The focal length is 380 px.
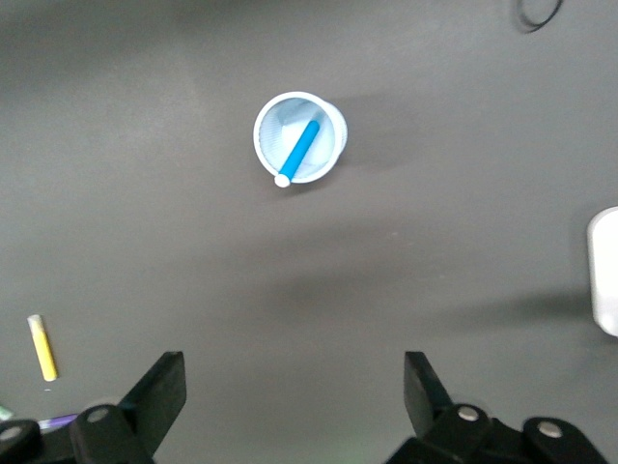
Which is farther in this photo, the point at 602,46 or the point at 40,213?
the point at 40,213

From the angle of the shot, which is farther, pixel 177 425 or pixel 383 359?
pixel 177 425

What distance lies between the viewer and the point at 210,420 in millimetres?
659

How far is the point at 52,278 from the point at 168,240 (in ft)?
0.790

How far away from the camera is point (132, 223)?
1.844 feet

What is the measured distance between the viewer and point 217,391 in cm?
63.5

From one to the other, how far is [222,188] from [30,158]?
0.309m

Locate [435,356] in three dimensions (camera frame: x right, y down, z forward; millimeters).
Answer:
(180, 178, 539)

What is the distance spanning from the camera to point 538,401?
532 mm

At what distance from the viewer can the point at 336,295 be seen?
53.8 centimetres

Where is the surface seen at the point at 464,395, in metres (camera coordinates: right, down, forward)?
(0.228, 0.241, 0.551)

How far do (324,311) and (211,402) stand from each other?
0.280m

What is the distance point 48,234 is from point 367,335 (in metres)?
0.529

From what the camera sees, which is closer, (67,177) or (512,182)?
(512,182)

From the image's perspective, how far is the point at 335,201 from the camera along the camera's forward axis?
49.5 cm

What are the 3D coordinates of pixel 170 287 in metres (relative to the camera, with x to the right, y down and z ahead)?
(-0.222, 0.085, 0.586)

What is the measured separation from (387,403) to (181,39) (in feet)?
1.947

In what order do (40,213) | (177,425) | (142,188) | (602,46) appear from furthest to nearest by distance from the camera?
(177,425)
(40,213)
(142,188)
(602,46)

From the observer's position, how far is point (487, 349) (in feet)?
1.712

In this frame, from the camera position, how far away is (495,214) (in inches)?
18.23

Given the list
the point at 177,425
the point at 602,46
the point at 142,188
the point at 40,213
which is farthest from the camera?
the point at 177,425

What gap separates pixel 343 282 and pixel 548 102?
0.330 metres

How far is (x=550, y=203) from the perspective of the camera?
44.8cm
